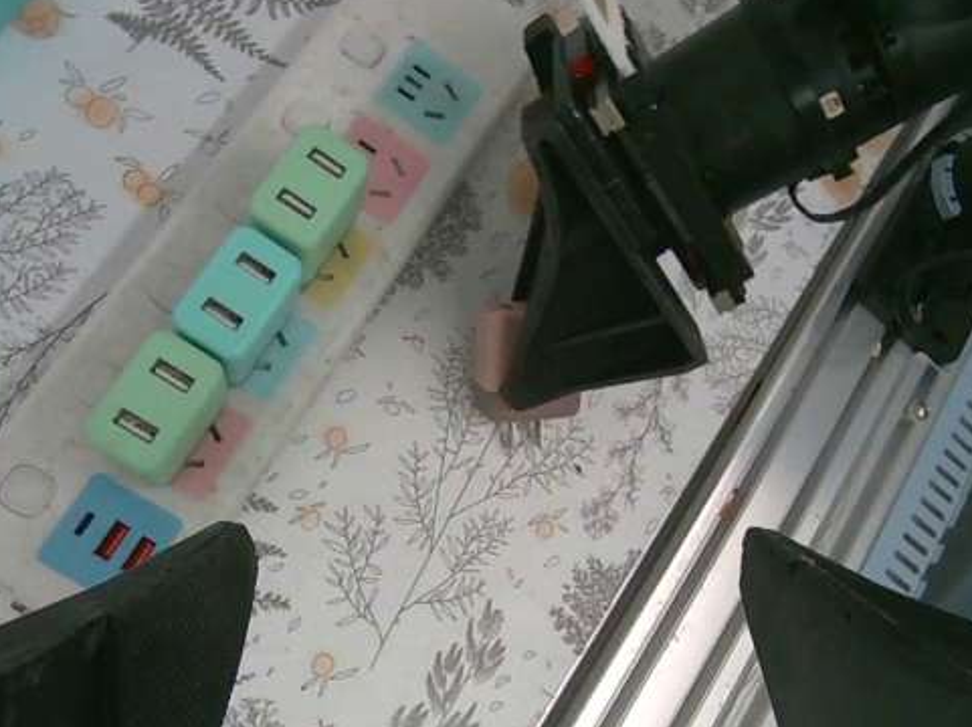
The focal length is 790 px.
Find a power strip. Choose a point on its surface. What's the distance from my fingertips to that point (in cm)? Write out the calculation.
Where the fingertips would meet: pixel (493, 541), depth ≈ 14.9 cm
Power strip: pixel (21, 491), depth ≈ 25.7 cm
Forward = object depth − fingertip depth = 25.7 − 14.9 = 10.8 cm
Right of the fingertips ≈ -15.4 cm
Down from the fingertips ≈ -0.2 cm
Straight-line distance = √(forward² + right² + down²) = √(10.8² + (-15.4)² + (-0.2)²) = 18.8 cm
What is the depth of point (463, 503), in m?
0.33
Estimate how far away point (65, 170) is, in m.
0.30
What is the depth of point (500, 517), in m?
0.34
